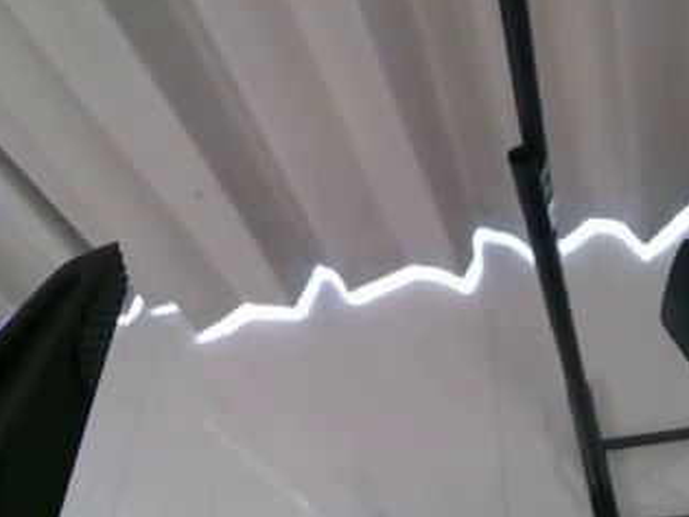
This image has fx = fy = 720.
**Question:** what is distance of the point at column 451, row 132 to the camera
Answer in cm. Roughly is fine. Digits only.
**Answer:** 134

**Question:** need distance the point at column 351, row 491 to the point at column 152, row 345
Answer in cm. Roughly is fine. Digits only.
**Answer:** 62

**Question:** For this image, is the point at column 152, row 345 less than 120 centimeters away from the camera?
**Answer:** no

